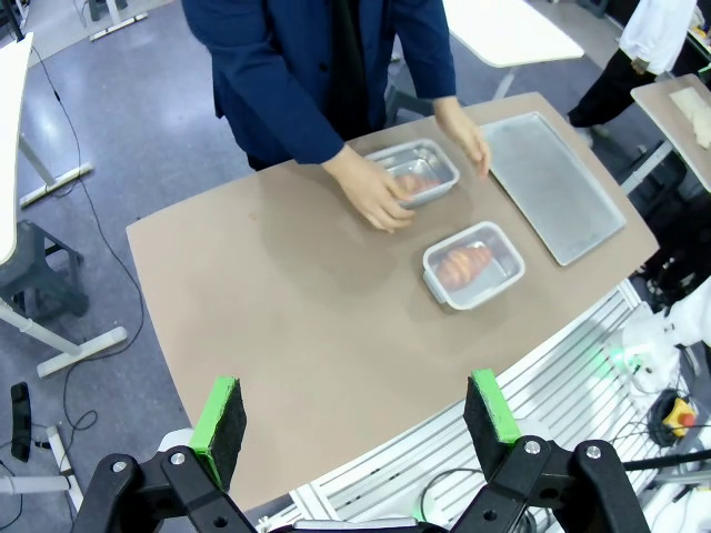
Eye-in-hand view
- How far off is the point at x=583, y=349 from whoever took this picture? Use m. Answer in JSON.
- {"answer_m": 0.89}
- I wonder if the perforated metal tray at x=551, y=182 is further away from the camera than the point at x=107, y=80. Answer in JSON.
- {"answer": false}
- The point at x=596, y=90 — depth? Use m. Answer in JSON.
- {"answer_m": 1.92}
- What's the depth to the point at x=468, y=185? Use m. Answer in JSON.
- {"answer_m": 0.88}
- Taking depth into account, what's the distance between the point at x=583, y=349 and the perforated metal tray at x=551, y=182? Use m. Answer in JSON.
- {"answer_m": 0.43}
- How far away does the point at x=171, y=16 sit from the point where this was shot? Use m. Answer in JSON.
- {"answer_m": 2.48}
- Compute the depth of the point at x=51, y=384 in camera coordinates. Use m. Answer in JSON.
- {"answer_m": 1.38}
